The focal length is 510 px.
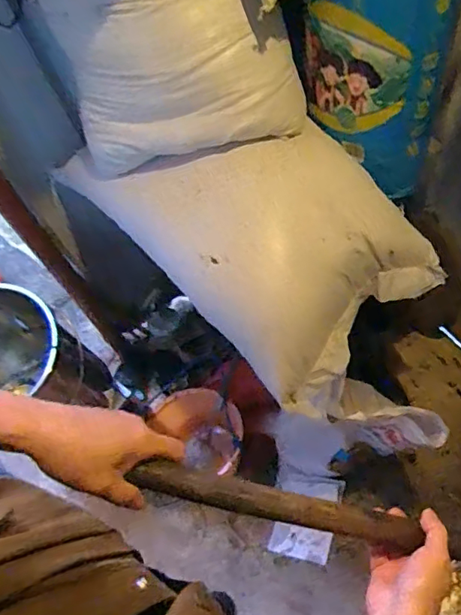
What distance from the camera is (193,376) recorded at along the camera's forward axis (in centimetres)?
158.0

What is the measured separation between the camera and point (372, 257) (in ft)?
2.979

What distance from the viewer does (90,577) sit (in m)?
0.279

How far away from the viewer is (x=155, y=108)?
929 mm

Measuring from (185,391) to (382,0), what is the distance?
0.984m

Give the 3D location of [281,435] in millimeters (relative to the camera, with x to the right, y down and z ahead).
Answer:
(147, 342, 1298)

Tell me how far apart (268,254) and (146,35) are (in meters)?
0.363

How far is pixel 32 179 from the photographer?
1219 mm

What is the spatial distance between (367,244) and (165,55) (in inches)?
16.84

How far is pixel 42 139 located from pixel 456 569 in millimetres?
1089

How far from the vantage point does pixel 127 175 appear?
3.341 ft

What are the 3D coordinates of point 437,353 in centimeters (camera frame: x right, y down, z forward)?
(64.4, 14.8, 146.5)

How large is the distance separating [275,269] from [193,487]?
0.540 metres

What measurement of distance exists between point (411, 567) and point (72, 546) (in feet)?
0.925

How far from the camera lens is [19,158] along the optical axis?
1191mm

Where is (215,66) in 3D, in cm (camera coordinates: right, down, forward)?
(-0.5, -36.1, 87.0)

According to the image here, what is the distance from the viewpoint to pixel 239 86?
2.885 ft

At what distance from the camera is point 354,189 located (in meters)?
0.922
